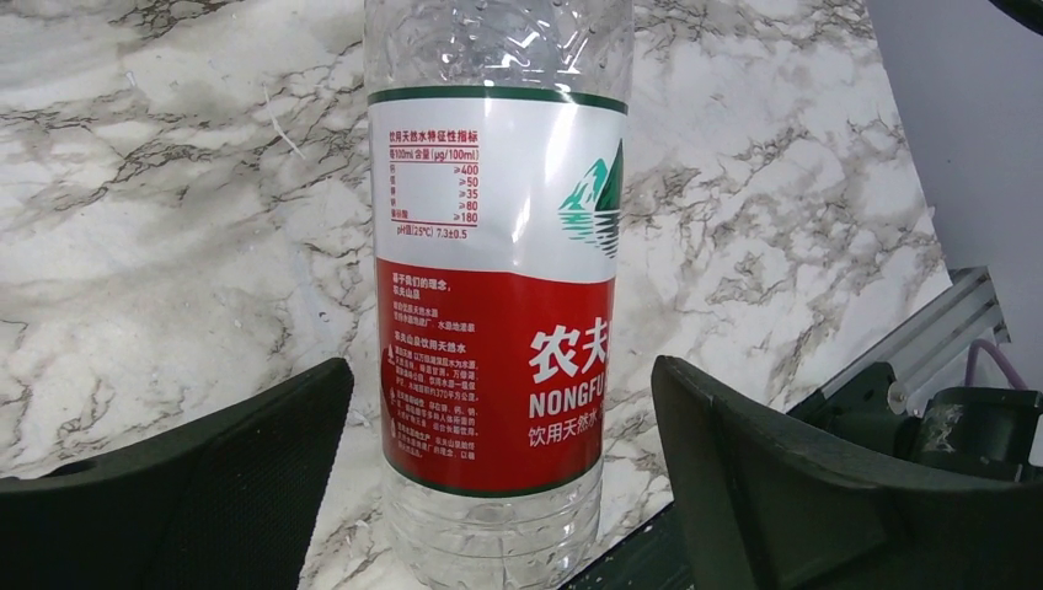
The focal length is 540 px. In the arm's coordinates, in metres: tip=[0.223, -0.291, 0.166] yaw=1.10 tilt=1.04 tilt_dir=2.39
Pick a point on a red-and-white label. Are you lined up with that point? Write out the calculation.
Red-and-white label: pixel (493, 165)
Where the gripper would land if lowered straight down: (500, 368)
Offset right in the picture ≈ -0.018 m
Offset up in the picture ≈ 0.042 m
Picture right, in the arm's axes = (cos(yaw), sin(yaw)) = (cos(1.10), sin(1.10)) = (0.454, 0.891)
Picture up, in the arm's axes = (-sin(yaw), cos(yaw)) = (-0.891, 0.454)
Move = offset right × picture right + offset up × picture up = -0.018 × (0.454, 0.891) + 0.042 × (-0.891, 0.454) = (-0.046, 0.003) m
Goal = tip + move = (0.223, -0.291) + (-0.046, 0.003) = (0.177, -0.288) m
Distance to move = √((-0.046)² + 0.003²) = 0.046 m
Lined up (within 0.02 m)? 0.046 ≥ 0.02, so no
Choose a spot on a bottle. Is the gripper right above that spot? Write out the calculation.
Bottle: pixel (497, 74)
Where the gripper would land if lowered straight down: (500, 368)
Offset right in the picture ≈ -0.019 m
Offset up in the picture ≈ 0.060 m
Picture right, in the arm's axes = (cos(yaw), sin(yaw)) = (cos(1.10), sin(1.10)) = (0.454, 0.891)
Picture up, in the arm's axes = (-sin(yaw), cos(yaw)) = (-0.891, 0.454)
Move = offset right × picture right + offset up × picture up = -0.019 × (0.454, 0.891) + 0.060 × (-0.891, 0.454) = (-0.062, 0.010) m
Goal = tip + move = (0.223, -0.291) + (-0.062, 0.010) = (0.161, -0.281) m
Distance to move = √((-0.062)² + 0.010²) = 0.063 m
Lined up (within 0.02 m)? 0.063 ≥ 0.02, so no
